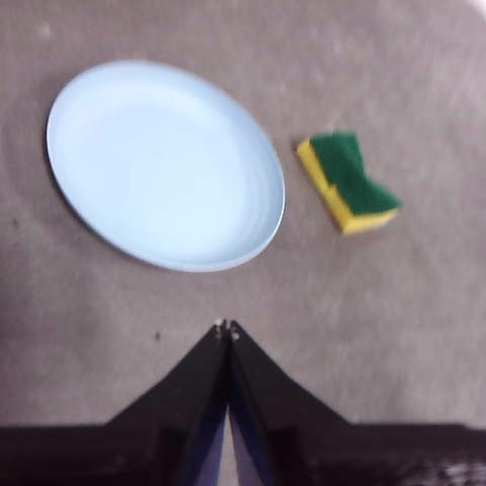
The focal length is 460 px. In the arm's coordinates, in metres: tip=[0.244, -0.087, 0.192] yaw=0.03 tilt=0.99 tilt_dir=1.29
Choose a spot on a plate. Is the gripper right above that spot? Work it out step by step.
Plate: pixel (161, 161)
Going straight down, the gripper lands at: (97, 441)
Error right in the picture ≈ 0.019 m
Error up in the picture ≈ 0.221 m
Picture right, in the arm's axes = (cos(yaw), sin(yaw)) = (cos(0.03), sin(0.03)) = (1.000, 0.030)
Picture up, in the arm's axes = (-sin(yaw), cos(yaw)) = (-0.030, 1.000)
Move = error right × picture right + error up × picture up = 0.019 × (1.000, 0.030) + 0.221 × (-0.030, 1.000) = (0.012, 0.222) m
Goal = tip + move = (0.244, -0.087) + (0.012, 0.222) = (0.256, 0.135) m
Distance to move = √(0.012² + 0.222²) = 0.222 m
Lined up (within 0.02 m)? 0.222 ≥ 0.02, so no
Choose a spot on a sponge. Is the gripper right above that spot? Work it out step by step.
Sponge: pixel (361, 207)
Going straight down, the gripper lands at: (97, 441)
Error right in the picture ≈ 0.208 m
Error up in the picture ≈ 0.213 m
Picture right, in the arm's axes = (cos(yaw), sin(yaw)) = (cos(0.03), sin(0.03)) = (1.000, 0.030)
Picture up, in the arm's axes = (-sin(yaw), cos(yaw)) = (-0.030, 1.000)
Move = error right × picture right + error up × picture up = 0.208 × (1.000, 0.030) + 0.213 × (-0.030, 1.000) = (0.202, 0.219) m
Goal = tip + move = (0.244, -0.087) + (0.202, 0.219) = (0.446, 0.132) m
Distance to move = √(0.202² + 0.219²) = 0.298 m
Lined up (within 0.02 m)? 0.298 ≥ 0.02, so no
